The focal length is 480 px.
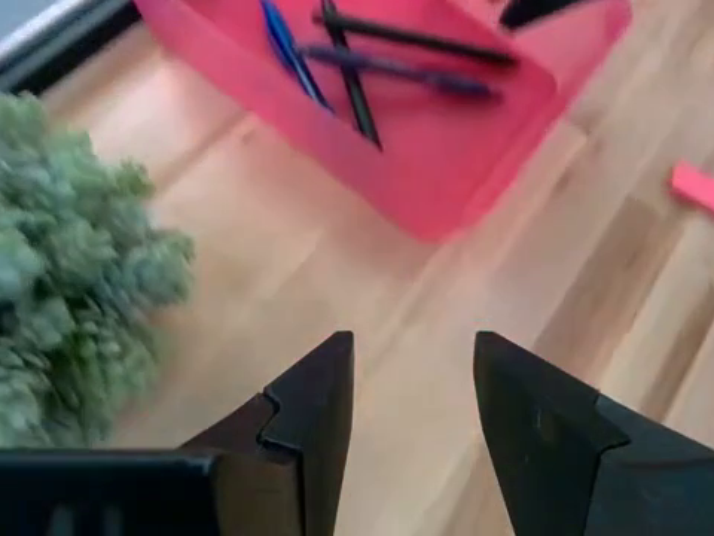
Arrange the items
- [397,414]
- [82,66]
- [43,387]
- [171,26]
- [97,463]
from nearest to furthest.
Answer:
[97,463] < [43,387] < [397,414] < [171,26] < [82,66]

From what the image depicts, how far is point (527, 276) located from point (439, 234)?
6.0 centimetres

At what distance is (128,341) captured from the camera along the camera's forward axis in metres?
0.165

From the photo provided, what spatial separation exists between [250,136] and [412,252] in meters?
0.123

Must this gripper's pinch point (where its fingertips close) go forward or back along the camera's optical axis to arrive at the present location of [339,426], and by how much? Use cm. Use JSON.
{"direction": "back", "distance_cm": 2.5}

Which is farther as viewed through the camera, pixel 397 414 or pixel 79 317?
pixel 397 414

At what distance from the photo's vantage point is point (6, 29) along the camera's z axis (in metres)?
0.303

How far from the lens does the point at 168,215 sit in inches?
11.02

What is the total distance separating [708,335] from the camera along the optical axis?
0.292m

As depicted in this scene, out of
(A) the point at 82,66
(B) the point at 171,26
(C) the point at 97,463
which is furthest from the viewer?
(A) the point at 82,66

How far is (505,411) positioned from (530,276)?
0.222 meters

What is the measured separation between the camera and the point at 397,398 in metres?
0.263

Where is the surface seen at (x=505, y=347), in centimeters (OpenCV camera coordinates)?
(2.9, 1.6, 9.4)

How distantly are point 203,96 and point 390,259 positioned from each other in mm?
156

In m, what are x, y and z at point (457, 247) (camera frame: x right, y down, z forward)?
(0.062, -0.012, 0.293)

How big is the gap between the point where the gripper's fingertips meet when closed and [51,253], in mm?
118

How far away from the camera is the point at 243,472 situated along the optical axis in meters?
0.039

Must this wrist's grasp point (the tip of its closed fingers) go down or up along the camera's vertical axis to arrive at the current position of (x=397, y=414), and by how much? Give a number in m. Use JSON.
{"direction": "down", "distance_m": 0.059}

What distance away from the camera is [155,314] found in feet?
0.861

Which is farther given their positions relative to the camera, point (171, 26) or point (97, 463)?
point (171, 26)

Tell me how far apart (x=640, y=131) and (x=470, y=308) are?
0.621 feet

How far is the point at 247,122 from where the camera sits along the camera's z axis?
0.994ft

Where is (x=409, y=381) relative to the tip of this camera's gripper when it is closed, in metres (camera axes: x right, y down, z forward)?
(0.014, 0.043, 0.157)

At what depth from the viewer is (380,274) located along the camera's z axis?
282mm

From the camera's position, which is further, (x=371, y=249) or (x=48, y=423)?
(x=371, y=249)

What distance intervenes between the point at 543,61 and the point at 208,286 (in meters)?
0.278

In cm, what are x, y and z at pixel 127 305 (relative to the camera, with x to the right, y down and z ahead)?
(-7.9, 1.3, 16.8)
